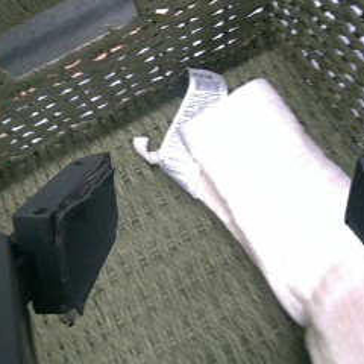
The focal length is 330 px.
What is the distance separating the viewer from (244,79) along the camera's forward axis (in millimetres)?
240

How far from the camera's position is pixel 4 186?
9.93 inches

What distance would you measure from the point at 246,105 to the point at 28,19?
123 mm

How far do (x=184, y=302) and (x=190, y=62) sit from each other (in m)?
0.17

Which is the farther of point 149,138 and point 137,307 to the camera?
point 149,138

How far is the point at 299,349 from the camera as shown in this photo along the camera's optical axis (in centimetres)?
17.8

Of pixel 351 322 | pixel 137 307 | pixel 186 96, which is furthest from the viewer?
pixel 186 96

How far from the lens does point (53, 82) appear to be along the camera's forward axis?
0.680 ft

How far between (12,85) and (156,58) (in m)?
0.09

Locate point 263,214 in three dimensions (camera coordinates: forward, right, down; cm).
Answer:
(18.6, 4.7, 1.9)

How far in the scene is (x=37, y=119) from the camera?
0.744 ft

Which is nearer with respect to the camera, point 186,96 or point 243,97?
point 243,97

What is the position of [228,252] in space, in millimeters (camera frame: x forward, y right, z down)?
(203, 29, 44)

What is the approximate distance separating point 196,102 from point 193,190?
6.1cm

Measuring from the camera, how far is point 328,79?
0.20 metres

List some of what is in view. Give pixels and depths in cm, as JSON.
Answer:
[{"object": "handle cut-out", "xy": [60, 29], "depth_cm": 124.3}]

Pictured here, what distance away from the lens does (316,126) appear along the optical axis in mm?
218

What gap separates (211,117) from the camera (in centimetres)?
20.7
